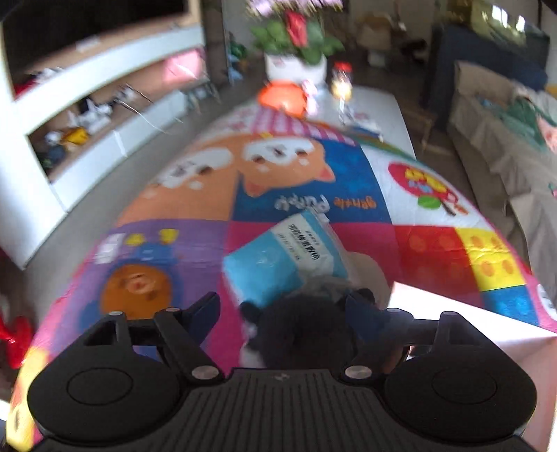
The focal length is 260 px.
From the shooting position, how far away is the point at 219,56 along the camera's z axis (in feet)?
6.909

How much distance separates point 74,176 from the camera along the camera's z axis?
44.17 inches

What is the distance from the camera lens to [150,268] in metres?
0.255

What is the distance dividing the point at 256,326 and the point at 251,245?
0.291 feet

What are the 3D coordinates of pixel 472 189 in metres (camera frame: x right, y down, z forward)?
(0.998, -0.236, 1.079)

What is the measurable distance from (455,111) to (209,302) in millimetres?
1829

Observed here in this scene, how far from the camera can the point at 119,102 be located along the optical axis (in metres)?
1.473

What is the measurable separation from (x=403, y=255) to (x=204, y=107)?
2155 millimetres

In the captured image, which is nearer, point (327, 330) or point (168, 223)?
point (327, 330)

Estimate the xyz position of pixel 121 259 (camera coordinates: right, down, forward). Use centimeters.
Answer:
(-18.8, 2.9, 26.0)

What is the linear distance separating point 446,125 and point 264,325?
1.997 m

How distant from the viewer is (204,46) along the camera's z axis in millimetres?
1796

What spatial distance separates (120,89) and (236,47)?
1.394 metres

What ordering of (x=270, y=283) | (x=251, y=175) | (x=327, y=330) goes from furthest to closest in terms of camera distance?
(x=251, y=175), (x=270, y=283), (x=327, y=330)

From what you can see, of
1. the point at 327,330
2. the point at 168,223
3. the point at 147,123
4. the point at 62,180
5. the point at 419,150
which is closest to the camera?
the point at 327,330

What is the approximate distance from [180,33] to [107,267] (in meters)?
2.162

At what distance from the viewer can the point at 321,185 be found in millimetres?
330

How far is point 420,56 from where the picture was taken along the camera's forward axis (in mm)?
2538

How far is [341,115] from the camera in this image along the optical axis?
812mm

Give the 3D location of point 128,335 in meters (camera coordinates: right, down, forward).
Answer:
(-0.050, 0.033, 0.069)

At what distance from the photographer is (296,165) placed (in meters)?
0.356

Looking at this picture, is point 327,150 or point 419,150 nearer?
point 327,150

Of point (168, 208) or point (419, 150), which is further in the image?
point (419, 150)
